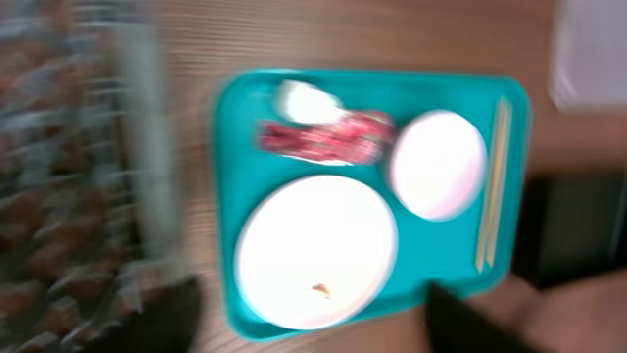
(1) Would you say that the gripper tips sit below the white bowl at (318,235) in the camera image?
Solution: yes
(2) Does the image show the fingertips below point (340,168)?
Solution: yes
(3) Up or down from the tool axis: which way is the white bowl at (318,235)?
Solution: down
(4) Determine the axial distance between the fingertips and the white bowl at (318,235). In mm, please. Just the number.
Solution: 228
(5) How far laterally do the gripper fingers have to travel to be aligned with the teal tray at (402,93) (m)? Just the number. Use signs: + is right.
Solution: +0.104
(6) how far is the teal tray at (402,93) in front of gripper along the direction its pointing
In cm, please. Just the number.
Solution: 31.2
